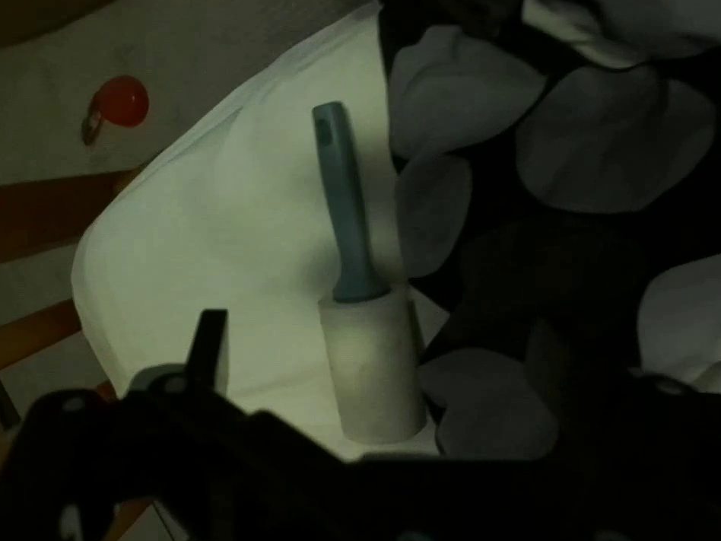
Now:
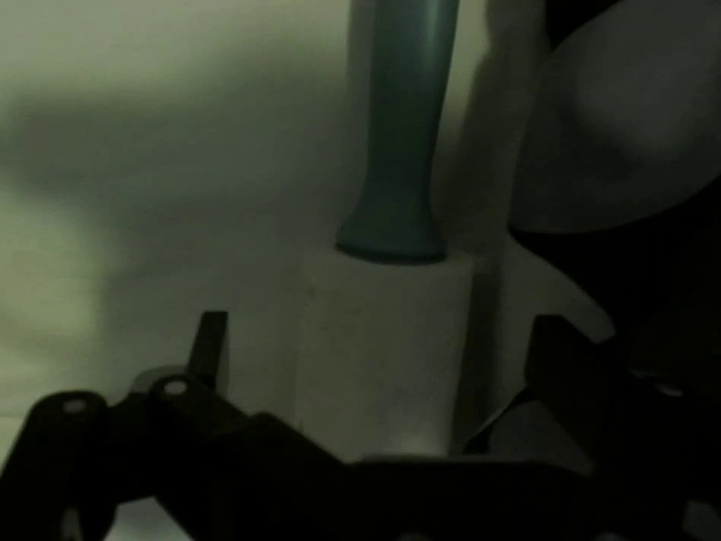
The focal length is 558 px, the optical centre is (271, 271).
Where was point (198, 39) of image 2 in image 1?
[260, 206]
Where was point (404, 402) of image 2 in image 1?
[374, 370]
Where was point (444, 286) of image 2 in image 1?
[381, 309]
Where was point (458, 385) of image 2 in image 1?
[409, 360]
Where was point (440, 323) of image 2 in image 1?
[383, 327]
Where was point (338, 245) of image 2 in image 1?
[333, 297]
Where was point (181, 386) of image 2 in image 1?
on the gripper
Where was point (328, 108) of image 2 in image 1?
[325, 226]
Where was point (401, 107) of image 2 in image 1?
[345, 226]
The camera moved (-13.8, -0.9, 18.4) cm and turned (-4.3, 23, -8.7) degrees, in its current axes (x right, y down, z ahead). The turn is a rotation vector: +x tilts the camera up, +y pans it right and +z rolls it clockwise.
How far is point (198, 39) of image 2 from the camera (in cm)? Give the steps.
Same point in image 1: (260, 206)
Lens distortion: small
With the camera's turn undone = (260, 206) rotated by (4.3, -23, 8.7) degrees = (35, 135)
Disparity in x = 35 - 198 = -163 px
Pixels from centre = 35 - 271 = -236 px
Depth = (focal length * move right - pixels from centre * move ahead) / disparity = (558 * (-13.8) - (-236) * 18.4) / (-163) = (-7700.4 - (-4342.4)) / (-163) = -3358 / (-163) = 20.6 cm
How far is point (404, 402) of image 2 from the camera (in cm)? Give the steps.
Same point in image 1: (374, 370)
Lens distortion: small
With the camera's turn undone = (374, 370) rotated by (4.3, -23, 8.7) degrees = (135, 325)
Disparity in x = 135 - 404 = -269 px
Pixels from centre = 135 - 271 = -136 px
Depth = (focal length * move right - pixels from centre * move ahead) / disparity = (558 * (-13.8) - (-136) * 18.4) / (-269) = (-7700.4 - (-2502.4)) / (-269) = -5198 / (-269) = 19.3 cm
